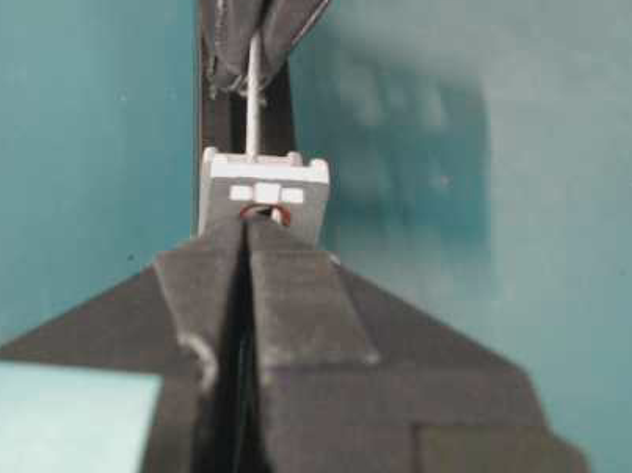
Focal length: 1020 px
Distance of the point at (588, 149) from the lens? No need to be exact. Approximately 269 mm
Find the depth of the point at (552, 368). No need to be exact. Approximately 225 mm
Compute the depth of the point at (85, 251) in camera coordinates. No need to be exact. Approximately 224 mm
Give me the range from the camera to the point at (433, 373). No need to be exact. Approximately 92 mm
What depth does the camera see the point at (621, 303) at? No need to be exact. Approximately 239 mm
